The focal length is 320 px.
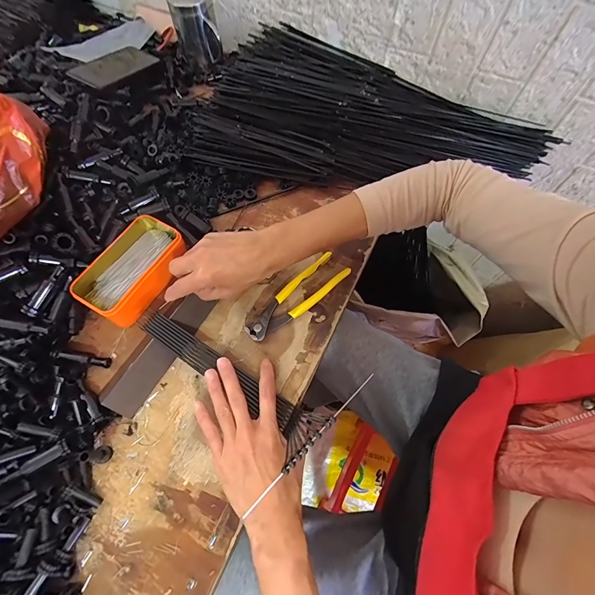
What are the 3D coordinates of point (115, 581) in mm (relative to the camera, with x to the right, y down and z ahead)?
(-178, 278, 309)

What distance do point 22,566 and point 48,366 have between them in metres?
0.190

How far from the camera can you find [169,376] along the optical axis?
0.394 meters

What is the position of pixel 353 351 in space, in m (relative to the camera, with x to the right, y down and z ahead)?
(0.082, 0.080, 0.464)

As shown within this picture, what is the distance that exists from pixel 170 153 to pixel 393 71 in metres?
0.402

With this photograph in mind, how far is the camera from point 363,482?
3.150 ft

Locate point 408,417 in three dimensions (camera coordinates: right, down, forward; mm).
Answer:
(165, 179, 470)

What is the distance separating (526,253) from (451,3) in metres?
0.396

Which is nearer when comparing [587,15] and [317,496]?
[587,15]

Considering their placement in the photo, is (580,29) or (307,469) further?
(307,469)

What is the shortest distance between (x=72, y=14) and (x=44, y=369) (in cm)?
79.0

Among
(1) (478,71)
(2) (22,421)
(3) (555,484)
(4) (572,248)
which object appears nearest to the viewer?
(3) (555,484)

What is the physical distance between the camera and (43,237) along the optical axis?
15.22 inches

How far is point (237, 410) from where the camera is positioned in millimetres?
351

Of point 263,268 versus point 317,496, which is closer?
point 263,268

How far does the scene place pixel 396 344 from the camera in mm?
500

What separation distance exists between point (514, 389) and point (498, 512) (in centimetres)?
9.2

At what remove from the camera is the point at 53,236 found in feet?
1.269

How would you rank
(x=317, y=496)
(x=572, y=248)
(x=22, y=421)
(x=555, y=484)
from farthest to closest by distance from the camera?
(x=317, y=496), (x=22, y=421), (x=572, y=248), (x=555, y=484)

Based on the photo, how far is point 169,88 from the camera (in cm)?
59.7

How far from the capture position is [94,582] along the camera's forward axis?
1.012ft

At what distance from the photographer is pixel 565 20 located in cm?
40.1

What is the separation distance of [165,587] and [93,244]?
1.283 feet
